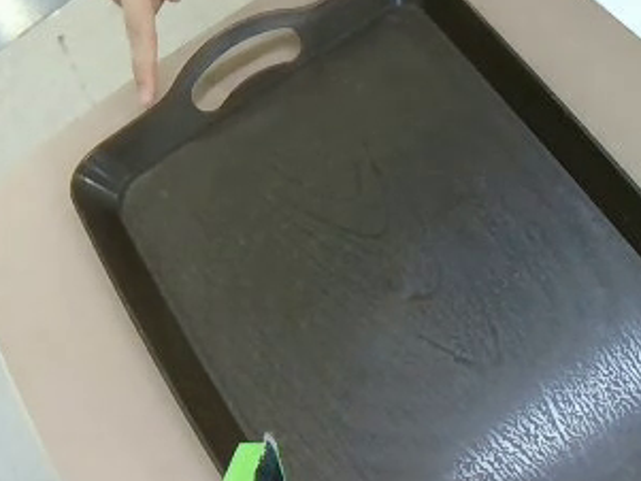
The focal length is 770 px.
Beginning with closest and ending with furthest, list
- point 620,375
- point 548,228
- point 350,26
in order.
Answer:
point 620,375, point 548,228, point 350,26

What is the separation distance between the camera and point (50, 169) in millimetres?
544

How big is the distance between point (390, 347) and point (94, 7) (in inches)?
62.76

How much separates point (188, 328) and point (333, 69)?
0.646 feet

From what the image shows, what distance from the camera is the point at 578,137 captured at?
1.448 feet

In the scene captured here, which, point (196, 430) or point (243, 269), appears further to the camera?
point (243, 269)

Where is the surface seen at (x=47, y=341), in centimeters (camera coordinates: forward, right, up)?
(50.1, -18.7, -6.9)

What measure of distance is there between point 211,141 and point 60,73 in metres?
1.374

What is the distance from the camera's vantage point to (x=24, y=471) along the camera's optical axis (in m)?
1.434

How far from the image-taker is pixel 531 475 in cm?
40.4

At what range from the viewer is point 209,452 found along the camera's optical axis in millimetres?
422

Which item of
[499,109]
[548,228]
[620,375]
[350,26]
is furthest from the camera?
[350,26]

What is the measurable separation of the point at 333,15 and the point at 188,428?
28.9cm

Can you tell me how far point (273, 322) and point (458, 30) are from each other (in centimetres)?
22.6

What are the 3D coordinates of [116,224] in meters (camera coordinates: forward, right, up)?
(0.503, -0.137, 0.010)

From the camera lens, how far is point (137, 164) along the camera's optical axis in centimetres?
51.7

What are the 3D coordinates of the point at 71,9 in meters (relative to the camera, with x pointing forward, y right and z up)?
(1.797, -0.635, 0.560)

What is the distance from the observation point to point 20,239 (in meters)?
0.531

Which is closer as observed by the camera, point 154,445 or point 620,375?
point 620,375

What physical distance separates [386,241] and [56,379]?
0.238 meters

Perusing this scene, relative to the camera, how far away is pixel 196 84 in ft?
1.695

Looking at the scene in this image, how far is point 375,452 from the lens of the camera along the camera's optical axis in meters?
0.426
